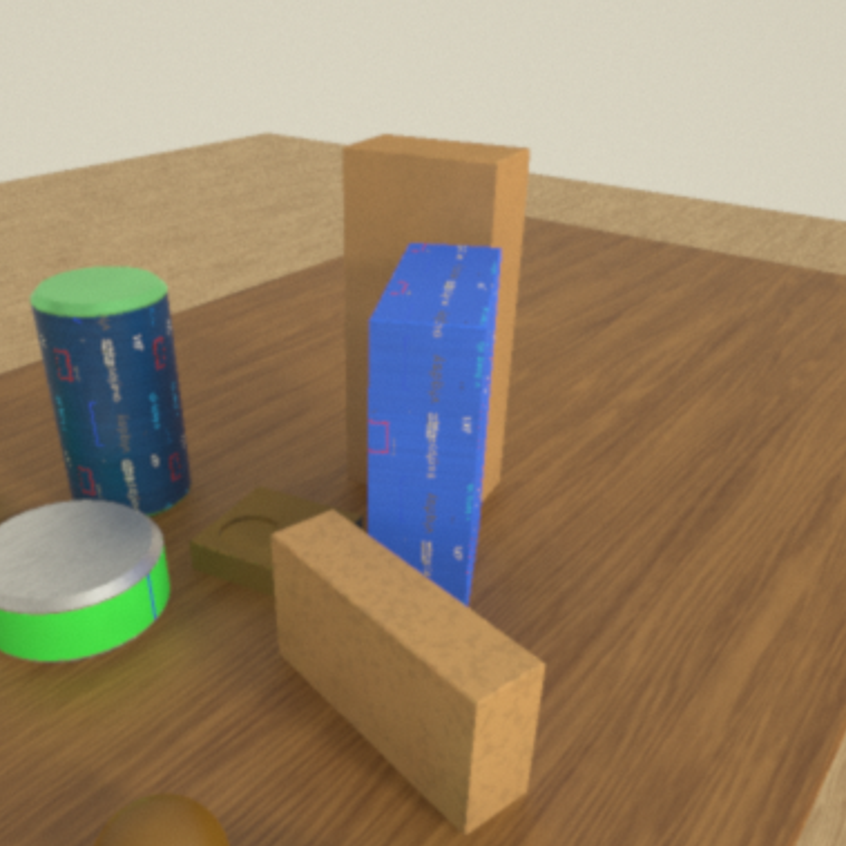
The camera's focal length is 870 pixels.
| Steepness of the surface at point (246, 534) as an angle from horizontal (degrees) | 1 |
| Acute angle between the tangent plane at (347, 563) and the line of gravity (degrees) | 90 |
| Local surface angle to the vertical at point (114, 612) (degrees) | 0 |
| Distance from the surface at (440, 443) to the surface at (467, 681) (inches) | 3.8 |
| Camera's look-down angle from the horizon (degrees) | 27 |
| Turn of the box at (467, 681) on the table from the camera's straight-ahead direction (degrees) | 42 |
